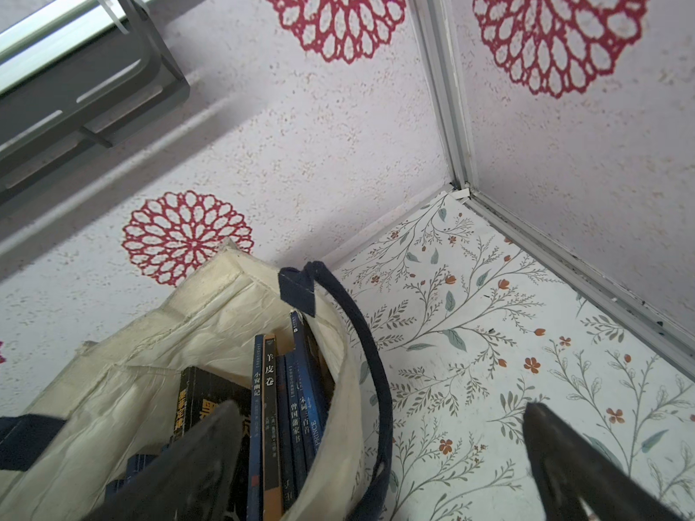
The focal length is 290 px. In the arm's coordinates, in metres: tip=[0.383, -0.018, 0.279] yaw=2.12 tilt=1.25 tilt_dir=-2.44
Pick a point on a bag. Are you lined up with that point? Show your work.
Bag: pixel (113, 391)
Going straight down, the gripper lands at: (497, 505)
Gap right in the image ≈ -0.290 m
Gap up in the image ≈ 0.064 m
Image right, in the arm's axes = (cos(yaw), sin(yaw)) = (cos(2.12), sin(2.12)) = (-0.522, 0.853)
Image up, in the arm's axes = (-sin(yaw), cos(yaw)) = (-0.853, -0.522)
Move = gap right × image right + gap up × image up = -0.290 × (-0.522, 0.853) + 0.064 × (-0.853, -0.522) = (0.097, -0.281) m
Goal = tip + move = (0.383, -0.018) + (0.097, -0.281) = (0.480, -0.299) m
Distance to move = √(0.097² + (-0.281)²) = 0.297 m
Lined up (within 0.02 m)? 0.297 ≥ 0.02, so no
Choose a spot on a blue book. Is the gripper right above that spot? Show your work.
Blue book: pixel (255, 449)
Going straight down, the gripper lands at: (497, 505)
Gap right in the image ≈ -0.174 m
Gap up in the image ≈ 0.027 m
Image right, in the arm's axes = (cos(yaw), sin(yaw)) = (cos(2.12), sin(2.12)) = (-0.522, 0.853)
Image up, in the arm's axes = (-sin(yaw), cos(yaw)) = (-0.853, -0.522)
Move = gap right × image right + gap up × image up = -0.174 × (-0.522, 0.853) + 0.027 × (-0.853, -0.522) = (0.068, -0.163) m
Goal = tip + move = (0.383, -0.018) + (0.068, -0.163) = (0.451, -0.181) m
Distance to move = √(0.068² + (-0.163)²) = 0.177 m
Lined up (within 0.02 m)? 0.177 ≥ 0.02, so no
